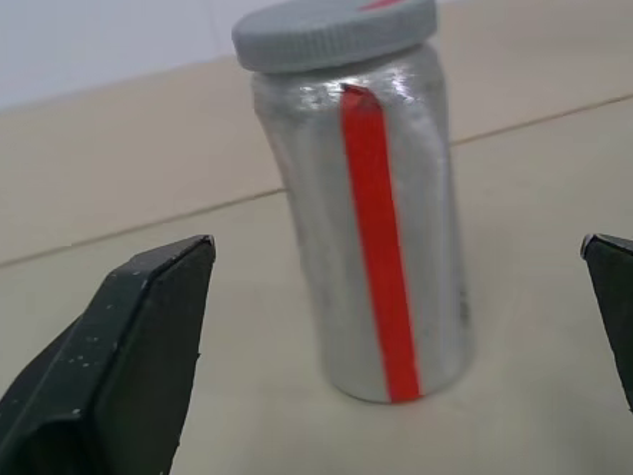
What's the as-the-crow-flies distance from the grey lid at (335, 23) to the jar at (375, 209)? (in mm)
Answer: approx. 48 mm
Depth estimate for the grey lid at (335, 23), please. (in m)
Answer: approx. 0.13 m
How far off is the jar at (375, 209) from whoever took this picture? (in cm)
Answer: approx. 15 cm
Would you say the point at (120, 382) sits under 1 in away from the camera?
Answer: nope
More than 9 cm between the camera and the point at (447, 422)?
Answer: yep
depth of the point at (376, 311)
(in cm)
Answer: approx. 16 cm
